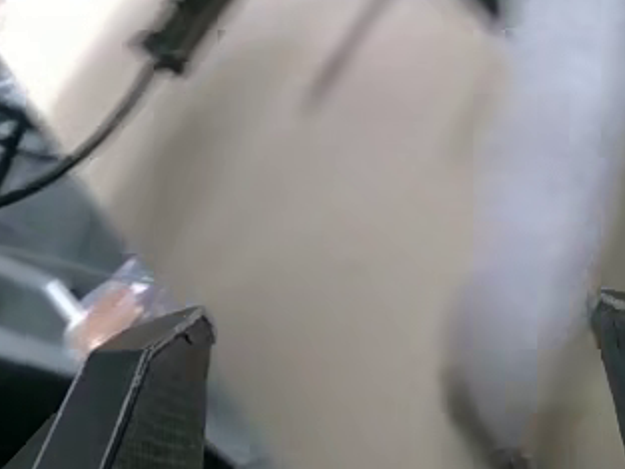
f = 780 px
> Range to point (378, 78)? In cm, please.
22.4 centimeters.
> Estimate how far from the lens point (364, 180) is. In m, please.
0.210 meters.
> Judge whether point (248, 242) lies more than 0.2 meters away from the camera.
Yes.
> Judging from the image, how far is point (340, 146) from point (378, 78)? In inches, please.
0.9 inches.
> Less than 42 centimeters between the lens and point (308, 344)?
Yes.
